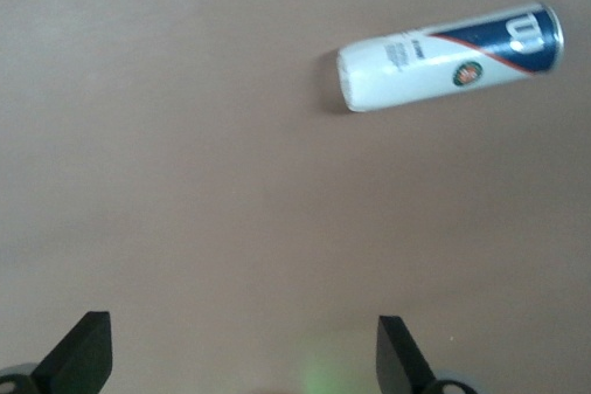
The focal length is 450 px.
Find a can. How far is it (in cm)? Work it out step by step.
Location: (515, 43)
Endpoints: (341, 82), (562, 33)
Apparent size = √((562 − 341)² + (82 − 33)²) = 226 px
Actual size ≈ 21.9 cm
Depth = focal length × actual size ÷ apparent size = 450 × 21.9 ÷ 226 = 43.6 cm
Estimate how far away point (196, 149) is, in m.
0.545
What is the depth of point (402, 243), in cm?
59.7
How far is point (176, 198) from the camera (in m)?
0.566
